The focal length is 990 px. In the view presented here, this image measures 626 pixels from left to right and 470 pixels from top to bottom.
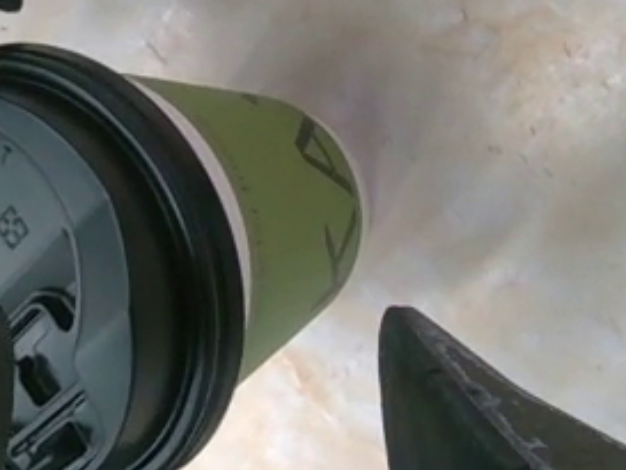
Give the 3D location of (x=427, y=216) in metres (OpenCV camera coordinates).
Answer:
(0.030, -0.005, 0.271)

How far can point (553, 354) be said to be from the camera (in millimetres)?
263

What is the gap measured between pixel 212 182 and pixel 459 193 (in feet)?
0.336

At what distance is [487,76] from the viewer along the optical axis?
10.18 inches

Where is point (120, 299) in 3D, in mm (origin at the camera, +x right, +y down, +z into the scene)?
(-32, 10, 163)

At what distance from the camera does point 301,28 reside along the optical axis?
277mm

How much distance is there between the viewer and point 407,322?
139 mm

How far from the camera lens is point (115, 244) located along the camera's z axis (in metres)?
0.163

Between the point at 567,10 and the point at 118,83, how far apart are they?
12.4 centimetres

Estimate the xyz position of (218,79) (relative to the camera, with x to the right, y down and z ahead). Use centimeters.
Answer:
(-2.8, -4.6, 28.9)

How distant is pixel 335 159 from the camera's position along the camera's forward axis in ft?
0.840

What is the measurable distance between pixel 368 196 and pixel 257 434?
0.082m

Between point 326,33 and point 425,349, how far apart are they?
0.166 m

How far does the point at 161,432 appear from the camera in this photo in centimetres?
17.6

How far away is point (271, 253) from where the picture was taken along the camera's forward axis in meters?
0.198

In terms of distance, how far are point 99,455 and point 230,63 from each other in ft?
0.478

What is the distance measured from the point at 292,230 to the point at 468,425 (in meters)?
0.114

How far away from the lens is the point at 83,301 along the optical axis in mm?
165
